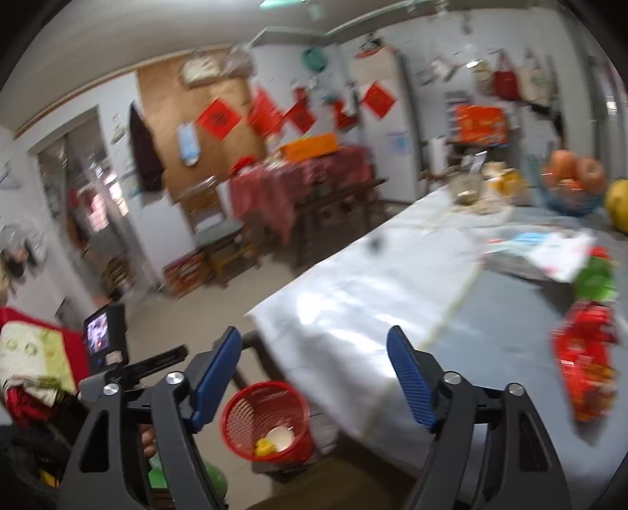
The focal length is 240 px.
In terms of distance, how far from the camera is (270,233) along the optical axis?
7.929ft

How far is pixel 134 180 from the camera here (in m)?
1.521

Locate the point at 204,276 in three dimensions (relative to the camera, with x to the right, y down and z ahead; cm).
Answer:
(-101.1, 8.3, 204.0)

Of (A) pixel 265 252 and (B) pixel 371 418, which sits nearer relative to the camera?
(B) pixel 371 418

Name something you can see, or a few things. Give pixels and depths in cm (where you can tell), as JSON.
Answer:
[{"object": "table", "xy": [373, 306], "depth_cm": 27.6}, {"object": "fruit bowl", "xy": [573, 184]}, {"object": "flat plastic bag", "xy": [542, 251]}, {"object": "red snack packet", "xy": [587, 373]}, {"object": "green wrapper", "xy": [595, 279]}]

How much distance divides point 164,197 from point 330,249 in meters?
1.541

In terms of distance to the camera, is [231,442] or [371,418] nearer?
[371,418]

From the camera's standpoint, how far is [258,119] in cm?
204.3

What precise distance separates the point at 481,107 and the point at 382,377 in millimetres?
2246

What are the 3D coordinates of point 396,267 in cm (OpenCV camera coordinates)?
(11.5, 0.0, 33.2)

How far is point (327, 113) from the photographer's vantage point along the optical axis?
101.73 inches

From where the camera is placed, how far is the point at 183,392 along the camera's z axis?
65 millimetres

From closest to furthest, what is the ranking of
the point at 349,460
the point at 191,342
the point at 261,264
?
1. the point at 349,460
2. the point at 191,342
3. the point at 261,264

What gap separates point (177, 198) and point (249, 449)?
2.042 meters

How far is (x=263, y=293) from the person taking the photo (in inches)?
66.67

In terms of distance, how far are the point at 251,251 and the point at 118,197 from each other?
4.697 ft

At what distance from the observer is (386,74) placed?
178.0 cm

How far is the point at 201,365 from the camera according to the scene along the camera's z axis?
7.8 centimetres
